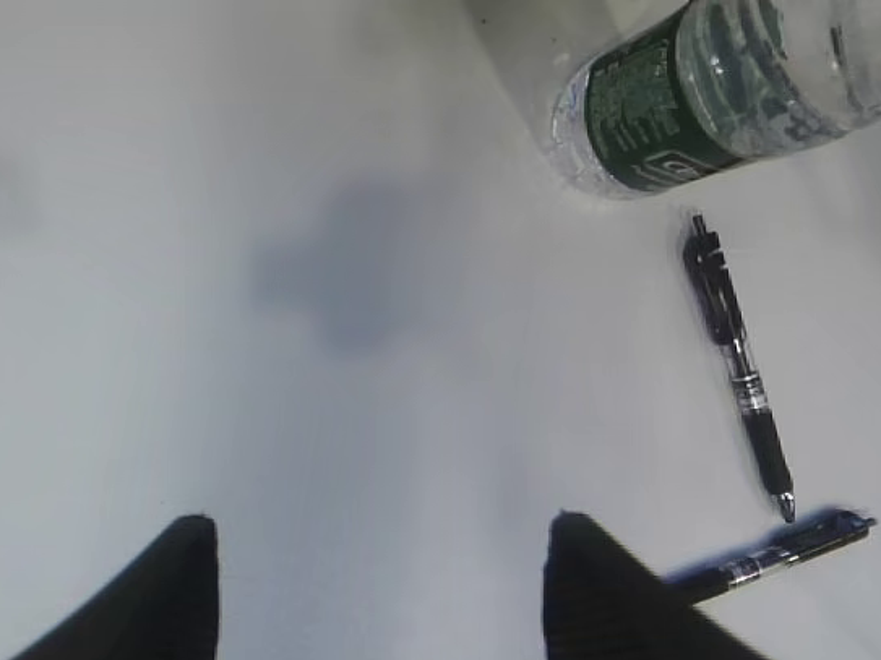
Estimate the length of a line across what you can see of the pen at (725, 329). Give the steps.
Actual size ≈ 14.4 cm
Edge pixels: (692, 219), (782, 516)
Apparent size = √((782 - 692)² + (516 - 219)²) = 310 px
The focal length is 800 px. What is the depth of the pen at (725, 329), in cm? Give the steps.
Depth = focal length · actual size / apparent size = 800 · 14.4 / 310 = 37.2 cm
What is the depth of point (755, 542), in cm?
37.0
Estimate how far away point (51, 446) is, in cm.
27.1
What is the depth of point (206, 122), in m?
0.288
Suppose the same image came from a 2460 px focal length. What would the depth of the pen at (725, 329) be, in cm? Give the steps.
Depth = focal length · actual size / apparent size = 2460 · 14.4 / 310 = 114.3 cm
